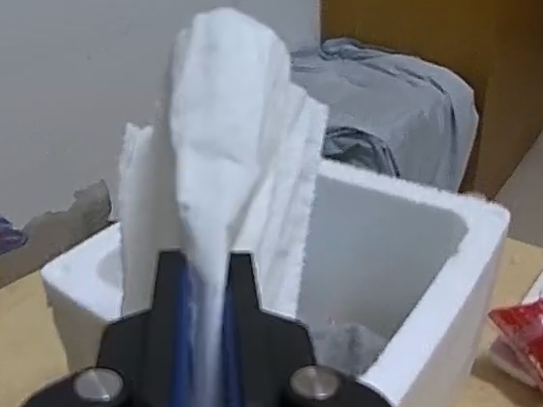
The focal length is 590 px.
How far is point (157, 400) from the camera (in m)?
0.072
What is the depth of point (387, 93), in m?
1.550
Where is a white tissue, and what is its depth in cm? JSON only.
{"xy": [219, 180], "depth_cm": 12.5}
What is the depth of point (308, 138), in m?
0.156
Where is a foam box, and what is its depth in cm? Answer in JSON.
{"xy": [402, 258], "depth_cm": 31.9}
